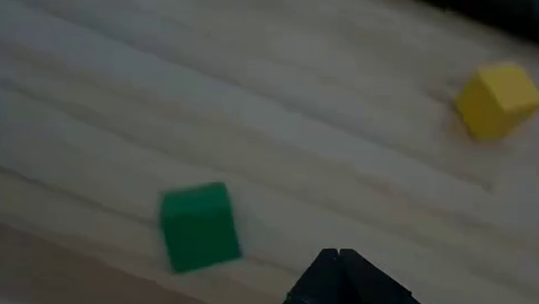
Q: Which direction, right or left, would you tug the yellow cube at column 498, row 100 to get it farther from the middle of the image?
A: Right.
Q: If a tool sweeps the yellow cube at column 498, row 100 rightward in the camera image, does the yellow cube at column 498, row 100 get closer to the green cube at column 201, row 226?
A: No.
